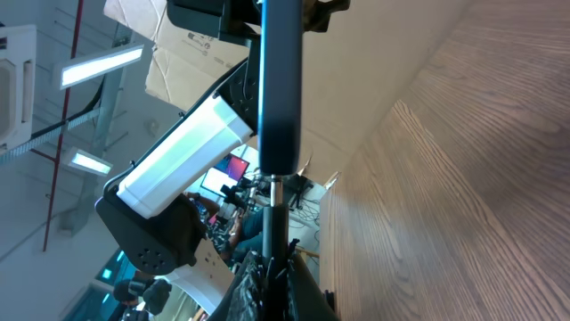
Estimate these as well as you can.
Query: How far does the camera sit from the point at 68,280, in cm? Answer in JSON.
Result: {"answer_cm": 443.6}
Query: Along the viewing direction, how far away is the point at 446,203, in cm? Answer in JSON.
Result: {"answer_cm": 45.5}
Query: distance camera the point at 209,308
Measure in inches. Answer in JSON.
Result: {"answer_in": 15.7}
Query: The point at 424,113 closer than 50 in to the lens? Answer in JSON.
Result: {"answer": true}
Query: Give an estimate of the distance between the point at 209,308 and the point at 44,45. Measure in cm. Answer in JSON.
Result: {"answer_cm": 402.3}
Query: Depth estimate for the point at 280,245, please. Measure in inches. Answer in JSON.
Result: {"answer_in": 3.3}
